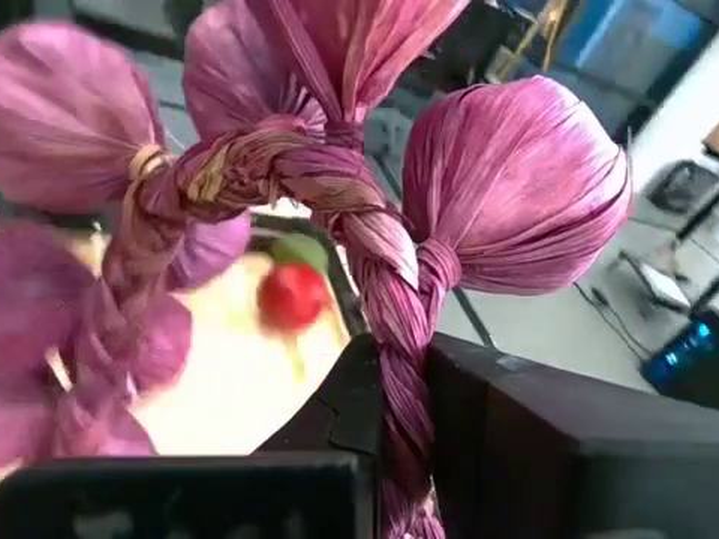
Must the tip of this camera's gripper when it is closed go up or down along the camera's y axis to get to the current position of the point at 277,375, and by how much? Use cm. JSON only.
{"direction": "down", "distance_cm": 10.1}

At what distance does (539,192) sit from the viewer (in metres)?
0.111

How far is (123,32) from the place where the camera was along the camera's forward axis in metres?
0.806

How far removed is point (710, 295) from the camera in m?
3.168

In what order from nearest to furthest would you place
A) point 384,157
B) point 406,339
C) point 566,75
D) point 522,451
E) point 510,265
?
point 522,451
point 406,339
point 510,265
point 384,157
point 566,75

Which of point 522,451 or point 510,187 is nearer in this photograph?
point 522,451

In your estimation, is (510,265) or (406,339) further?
(510,265)

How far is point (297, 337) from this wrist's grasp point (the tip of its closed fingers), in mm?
503

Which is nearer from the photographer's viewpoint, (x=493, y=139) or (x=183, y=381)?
(x=493, y=139)

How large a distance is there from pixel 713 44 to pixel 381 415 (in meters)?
5.289

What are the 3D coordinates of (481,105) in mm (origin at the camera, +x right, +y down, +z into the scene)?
(31, -41, 122)

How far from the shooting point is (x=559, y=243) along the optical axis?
0.381ft

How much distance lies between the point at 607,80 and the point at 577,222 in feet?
16.412

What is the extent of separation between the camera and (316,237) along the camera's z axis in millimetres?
728

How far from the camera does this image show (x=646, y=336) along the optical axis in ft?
9.863

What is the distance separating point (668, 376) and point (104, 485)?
3.077m

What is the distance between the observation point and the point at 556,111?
0.119 meters

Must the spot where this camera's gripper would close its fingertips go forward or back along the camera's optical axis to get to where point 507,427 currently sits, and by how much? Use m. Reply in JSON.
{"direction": "back", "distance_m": 0.053}

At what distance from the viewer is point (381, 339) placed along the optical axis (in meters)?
0.094

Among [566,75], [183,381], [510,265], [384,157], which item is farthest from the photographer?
[566,75]

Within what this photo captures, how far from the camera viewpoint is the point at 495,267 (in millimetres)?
116

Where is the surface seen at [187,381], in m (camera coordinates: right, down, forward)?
(-0.176, 0.114, 0.490)

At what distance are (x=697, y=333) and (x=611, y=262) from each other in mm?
1308

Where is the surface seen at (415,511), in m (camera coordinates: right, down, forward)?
(0.010, 0.043, 0.087)

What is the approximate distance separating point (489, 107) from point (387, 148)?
3646 mm

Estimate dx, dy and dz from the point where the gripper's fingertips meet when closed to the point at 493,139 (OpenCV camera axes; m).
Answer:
(0.024, -0.050, 0.008)

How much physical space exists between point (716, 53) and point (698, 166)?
3.040ft
